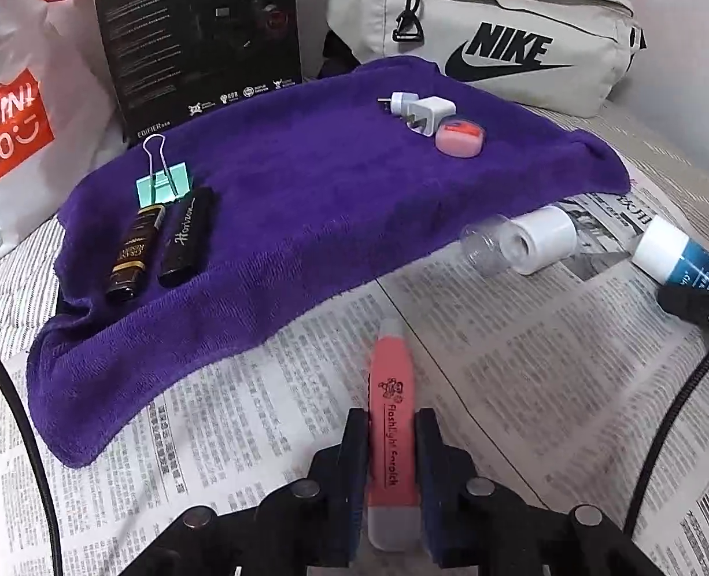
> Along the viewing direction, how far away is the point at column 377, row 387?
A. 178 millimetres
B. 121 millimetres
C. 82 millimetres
B.
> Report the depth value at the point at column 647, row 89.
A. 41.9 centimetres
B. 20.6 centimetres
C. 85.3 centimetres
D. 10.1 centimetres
A.
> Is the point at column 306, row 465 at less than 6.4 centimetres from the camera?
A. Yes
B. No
B.
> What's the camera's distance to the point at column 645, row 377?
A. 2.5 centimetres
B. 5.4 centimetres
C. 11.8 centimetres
C.
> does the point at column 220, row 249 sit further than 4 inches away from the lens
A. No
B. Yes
B.
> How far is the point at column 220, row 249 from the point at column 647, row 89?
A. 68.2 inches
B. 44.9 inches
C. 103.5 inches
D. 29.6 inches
D.
